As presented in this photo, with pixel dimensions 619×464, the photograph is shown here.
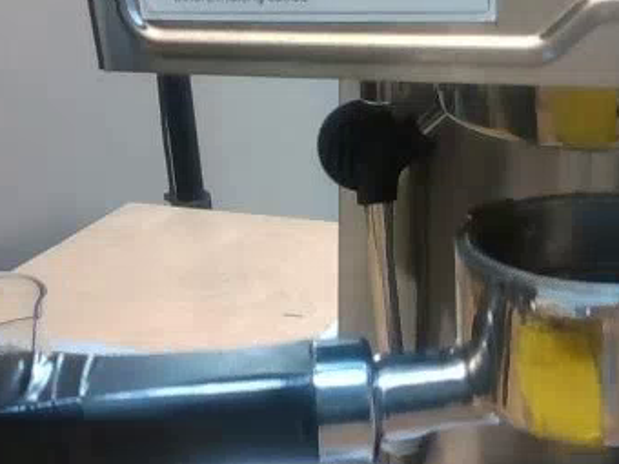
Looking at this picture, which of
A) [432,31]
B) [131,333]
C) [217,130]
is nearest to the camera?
[432,31]

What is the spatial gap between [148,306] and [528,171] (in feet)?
1.31

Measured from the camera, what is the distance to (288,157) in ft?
4.20

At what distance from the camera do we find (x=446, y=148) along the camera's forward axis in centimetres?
33.2

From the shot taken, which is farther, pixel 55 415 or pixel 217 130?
pixel 217 130

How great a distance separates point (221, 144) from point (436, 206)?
974 millimetres

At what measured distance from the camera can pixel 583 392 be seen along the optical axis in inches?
8.15

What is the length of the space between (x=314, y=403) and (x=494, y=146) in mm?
132

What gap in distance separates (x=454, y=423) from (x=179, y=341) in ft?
1.37

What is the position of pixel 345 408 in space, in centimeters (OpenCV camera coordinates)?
(0.7, 3.5, 21.8)

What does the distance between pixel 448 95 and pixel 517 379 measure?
0.205ft

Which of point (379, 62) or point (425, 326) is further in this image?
point (425, 326)

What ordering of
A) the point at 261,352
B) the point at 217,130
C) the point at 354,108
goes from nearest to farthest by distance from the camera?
the point at 261,352
the point at 354,108
the point at 217,130

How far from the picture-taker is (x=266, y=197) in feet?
4.31

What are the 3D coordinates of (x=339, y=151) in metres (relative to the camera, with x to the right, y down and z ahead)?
(0.009, -0.024, 0.333)

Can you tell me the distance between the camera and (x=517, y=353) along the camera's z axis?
0.695 feet

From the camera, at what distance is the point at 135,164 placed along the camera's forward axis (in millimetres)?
1325

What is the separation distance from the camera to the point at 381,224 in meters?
0.34

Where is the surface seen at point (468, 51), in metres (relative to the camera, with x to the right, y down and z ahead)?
(0.029, -0.032, 0.199)

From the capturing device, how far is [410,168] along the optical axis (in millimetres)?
346

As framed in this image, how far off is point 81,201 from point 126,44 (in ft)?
3.83

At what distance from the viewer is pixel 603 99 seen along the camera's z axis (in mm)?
208

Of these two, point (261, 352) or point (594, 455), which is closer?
point (261, 352)
